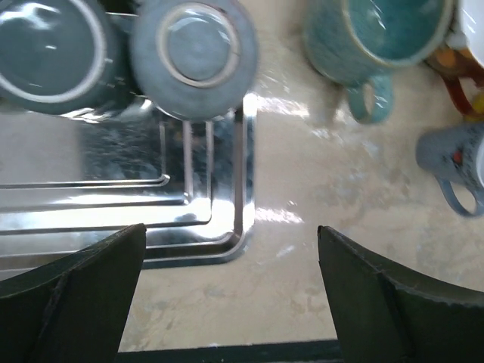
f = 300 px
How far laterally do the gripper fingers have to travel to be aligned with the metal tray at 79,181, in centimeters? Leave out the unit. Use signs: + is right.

-15.0

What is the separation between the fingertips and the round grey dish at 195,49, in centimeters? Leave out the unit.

12.6

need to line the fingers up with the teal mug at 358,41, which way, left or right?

right

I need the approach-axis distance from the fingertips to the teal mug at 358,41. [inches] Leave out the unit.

5.6

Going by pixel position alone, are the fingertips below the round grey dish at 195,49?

yes

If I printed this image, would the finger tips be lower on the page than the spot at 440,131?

yes

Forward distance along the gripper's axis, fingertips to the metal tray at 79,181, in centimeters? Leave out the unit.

10.8

